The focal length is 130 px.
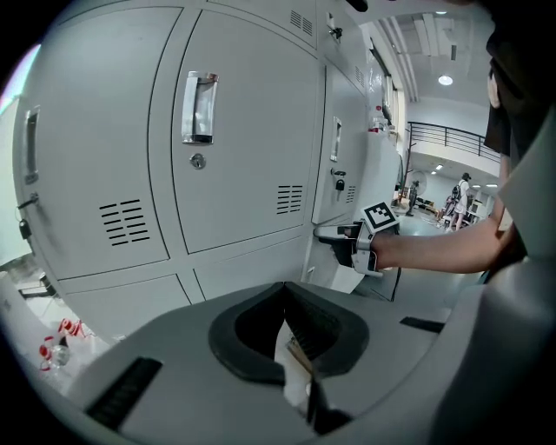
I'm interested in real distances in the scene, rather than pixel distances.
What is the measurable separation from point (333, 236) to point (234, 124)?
29.5 centimetres

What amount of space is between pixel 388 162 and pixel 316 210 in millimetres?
549

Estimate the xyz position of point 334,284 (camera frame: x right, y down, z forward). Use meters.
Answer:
(0.325, 0.374, 0.708)

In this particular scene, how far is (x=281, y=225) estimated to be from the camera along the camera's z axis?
28.9 cm

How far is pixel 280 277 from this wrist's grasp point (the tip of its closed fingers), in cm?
27.0

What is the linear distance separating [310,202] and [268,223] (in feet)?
0.418

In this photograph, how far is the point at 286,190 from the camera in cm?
26.5

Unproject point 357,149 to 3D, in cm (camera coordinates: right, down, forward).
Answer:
(26.7, -24.7, 37.9)

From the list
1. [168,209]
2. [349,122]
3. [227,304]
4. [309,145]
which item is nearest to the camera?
[227,304]

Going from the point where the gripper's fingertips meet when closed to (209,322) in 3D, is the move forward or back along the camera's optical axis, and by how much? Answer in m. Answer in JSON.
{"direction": "back", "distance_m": 0.058}

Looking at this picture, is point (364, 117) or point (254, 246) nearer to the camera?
point (254, 246)

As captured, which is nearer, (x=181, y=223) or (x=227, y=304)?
(x=227, y=304)

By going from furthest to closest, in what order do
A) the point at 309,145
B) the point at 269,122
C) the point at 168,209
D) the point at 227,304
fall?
the point at 309,145 > the point at 269,122 > the point at 168,209 > the point at 227,304

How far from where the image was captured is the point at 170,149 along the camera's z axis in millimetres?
127

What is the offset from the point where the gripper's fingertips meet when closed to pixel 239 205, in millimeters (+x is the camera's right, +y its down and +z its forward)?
(-76, -81, 105)

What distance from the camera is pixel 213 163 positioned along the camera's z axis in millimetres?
168

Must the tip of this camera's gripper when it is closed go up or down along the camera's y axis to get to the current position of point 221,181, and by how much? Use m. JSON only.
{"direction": "up", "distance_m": 0.115}

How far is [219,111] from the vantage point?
14.3 cm

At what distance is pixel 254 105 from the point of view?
0.166m

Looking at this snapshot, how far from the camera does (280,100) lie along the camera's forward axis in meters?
0.184

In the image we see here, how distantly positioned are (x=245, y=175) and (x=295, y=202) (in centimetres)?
13.2

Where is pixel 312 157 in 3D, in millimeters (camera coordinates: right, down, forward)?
(74, -146, 277)

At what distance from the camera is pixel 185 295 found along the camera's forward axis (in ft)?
0.657

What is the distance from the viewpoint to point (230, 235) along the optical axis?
224mm

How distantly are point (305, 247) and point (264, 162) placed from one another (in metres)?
0.263

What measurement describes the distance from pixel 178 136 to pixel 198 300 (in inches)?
11.35

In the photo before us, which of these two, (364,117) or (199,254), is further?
(364,117)
